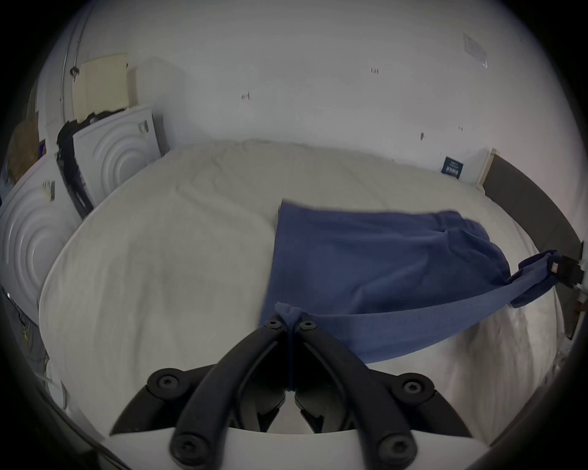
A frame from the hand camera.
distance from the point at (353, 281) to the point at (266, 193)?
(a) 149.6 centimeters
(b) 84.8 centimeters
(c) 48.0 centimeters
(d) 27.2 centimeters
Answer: d
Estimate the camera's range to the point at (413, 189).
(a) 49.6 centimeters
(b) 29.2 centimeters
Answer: a
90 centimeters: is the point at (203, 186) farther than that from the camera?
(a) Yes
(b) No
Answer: b
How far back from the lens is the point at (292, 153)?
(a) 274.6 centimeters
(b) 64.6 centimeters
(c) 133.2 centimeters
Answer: b
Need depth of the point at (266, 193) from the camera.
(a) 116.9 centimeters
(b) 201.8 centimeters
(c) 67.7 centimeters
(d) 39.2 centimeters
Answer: d
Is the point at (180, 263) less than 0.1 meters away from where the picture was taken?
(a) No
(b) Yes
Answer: a
